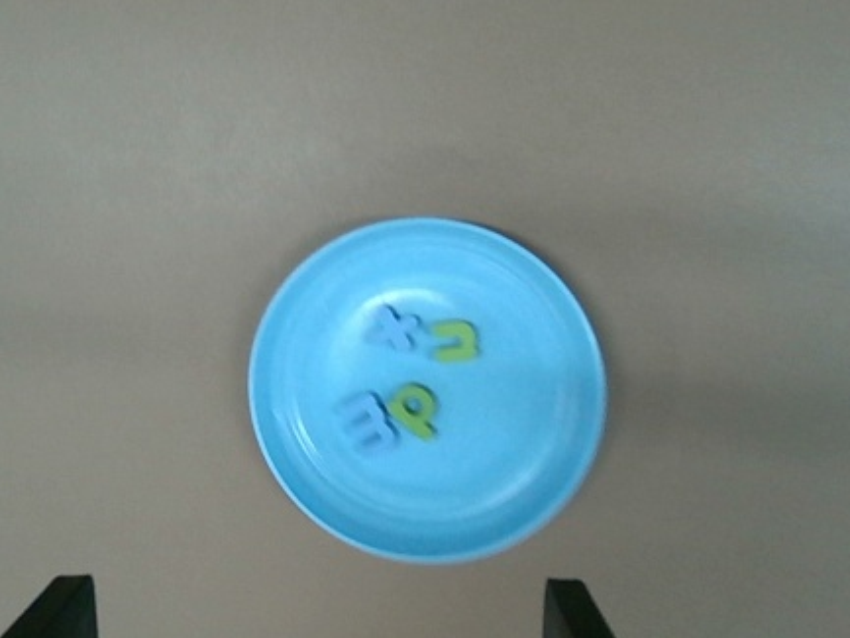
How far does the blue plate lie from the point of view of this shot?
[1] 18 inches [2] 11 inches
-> 1
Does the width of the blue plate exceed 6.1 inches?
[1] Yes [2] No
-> 1
